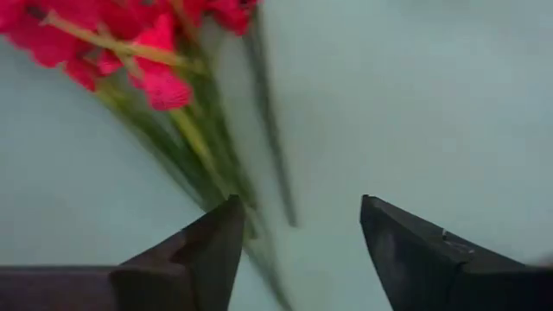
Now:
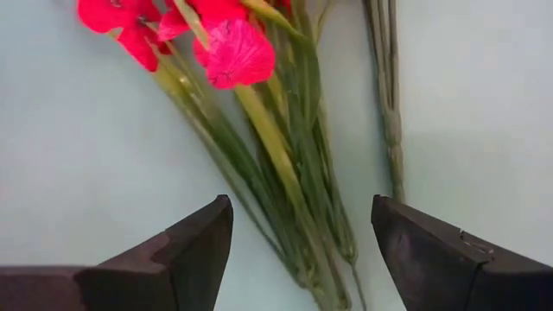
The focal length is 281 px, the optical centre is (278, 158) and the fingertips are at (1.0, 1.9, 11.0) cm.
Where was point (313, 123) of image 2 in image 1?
[216, 120]
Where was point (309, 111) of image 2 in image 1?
[213, 112]
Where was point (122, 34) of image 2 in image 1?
[67, 66]
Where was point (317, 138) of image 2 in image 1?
[221, 127]
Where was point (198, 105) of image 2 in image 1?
[134, 115]
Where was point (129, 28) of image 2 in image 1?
[71, 62]
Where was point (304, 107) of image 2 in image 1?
[210, 110]
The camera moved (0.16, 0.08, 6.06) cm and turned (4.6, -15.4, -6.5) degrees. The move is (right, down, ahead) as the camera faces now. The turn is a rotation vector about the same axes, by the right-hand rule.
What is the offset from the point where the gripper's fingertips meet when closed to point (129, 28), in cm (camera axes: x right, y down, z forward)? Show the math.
In image 1: (71, 62)
Lens distortion: small
With the camera's turn undone = (71, 62) rotated by (-4.6, 15.4, 6.5) degrees = (182, 82)
Disparity in y = 82 - 28 = 54 px
Pixels from centre = 82 - 158 = -76 px
Depth = (focal length * move down - pixels from centre * move ahead) / disparity = (281 * 0.08 - (-76) * 6.06) / 54 = (22.48 - (-460.56)) / 54 = 483.04 / 54 = 8.9 cm
Right of the camera = (x - centre x) * depth / focal length = (129 - 278) * 8.9 / 281 = -4.7 cm
Down from the camera = (y - centre y) * depth / focal length = (28 - 158) * 8.9 / 281 = -4.1 cm
Offset = (right, down, depth) - fingertips = (-4.7, -4.1, 8.9) - (1.0, 1.9, 11.0) = (-5.7, -6.0, -2.1) cm
Would closing now pinch that exact spot? no
